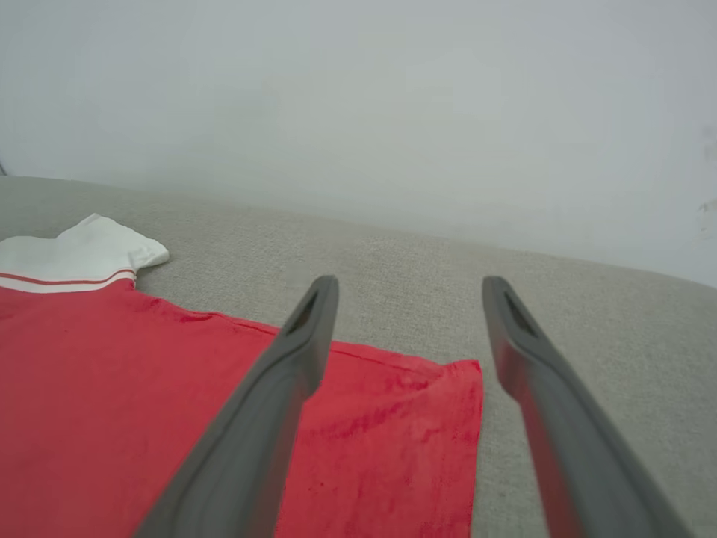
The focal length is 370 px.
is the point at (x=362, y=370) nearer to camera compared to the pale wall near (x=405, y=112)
Yes
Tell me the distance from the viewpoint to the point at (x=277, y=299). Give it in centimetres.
Depth: 31.2cm.
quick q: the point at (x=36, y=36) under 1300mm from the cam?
Yes
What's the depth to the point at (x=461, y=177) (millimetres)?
Around 539mm.
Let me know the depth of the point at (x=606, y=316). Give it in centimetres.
I'd say 28.9cm.
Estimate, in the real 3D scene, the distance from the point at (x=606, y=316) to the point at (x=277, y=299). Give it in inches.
Close to 11.1in.
